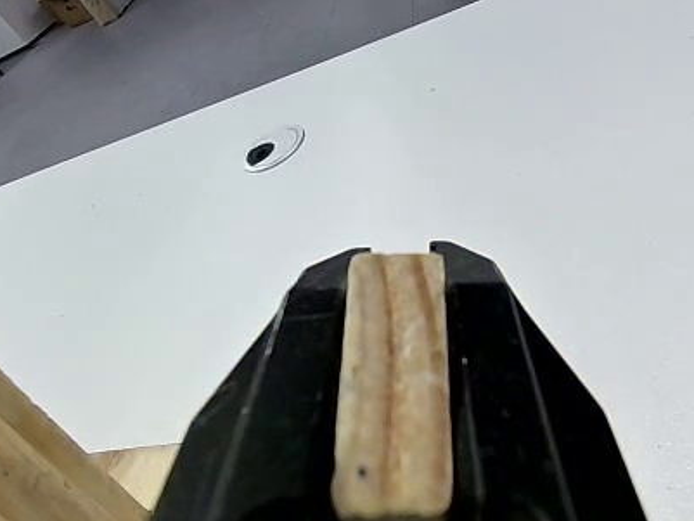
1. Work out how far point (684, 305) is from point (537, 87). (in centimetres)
Around 18.9cm.
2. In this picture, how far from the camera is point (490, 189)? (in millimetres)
Around 295mm.
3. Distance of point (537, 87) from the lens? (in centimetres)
Around 33.7cm.
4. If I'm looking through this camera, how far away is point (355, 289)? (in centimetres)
Around 7.2cm.
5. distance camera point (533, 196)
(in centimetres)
Around 27.7cm.
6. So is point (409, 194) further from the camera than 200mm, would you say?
Yes.
